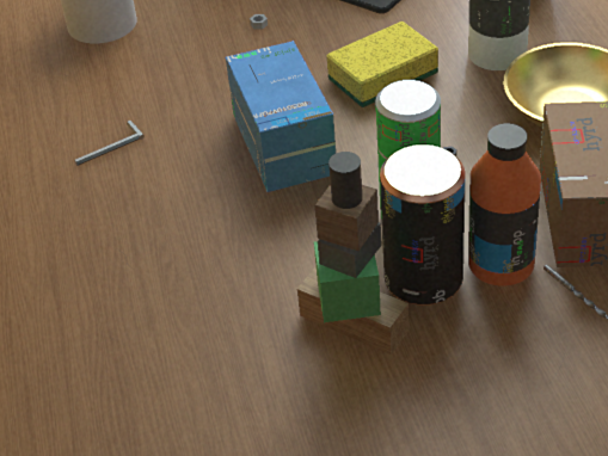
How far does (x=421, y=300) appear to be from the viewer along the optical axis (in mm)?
1009

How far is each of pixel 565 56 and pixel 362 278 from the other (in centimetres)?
40.1

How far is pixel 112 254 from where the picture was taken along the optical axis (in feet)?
3.571

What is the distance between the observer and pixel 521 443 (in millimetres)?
913

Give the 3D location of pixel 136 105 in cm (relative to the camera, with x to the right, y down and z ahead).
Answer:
(-16.6, -12.2, 124.0)

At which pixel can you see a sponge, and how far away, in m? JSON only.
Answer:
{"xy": [381, 62], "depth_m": 1.211}

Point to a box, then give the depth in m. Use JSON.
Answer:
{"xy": [281, 115], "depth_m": 1.097}

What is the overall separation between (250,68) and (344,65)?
0.358 ft

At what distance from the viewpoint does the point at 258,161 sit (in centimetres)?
113.5

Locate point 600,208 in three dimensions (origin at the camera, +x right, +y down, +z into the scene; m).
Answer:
(0.238, -0.016, 0.989)

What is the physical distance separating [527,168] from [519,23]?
0.958 feet

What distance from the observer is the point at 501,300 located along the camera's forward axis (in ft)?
3.334

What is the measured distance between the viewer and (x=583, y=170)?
39.63 inches

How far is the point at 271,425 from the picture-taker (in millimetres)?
942

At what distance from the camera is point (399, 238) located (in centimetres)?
97.0
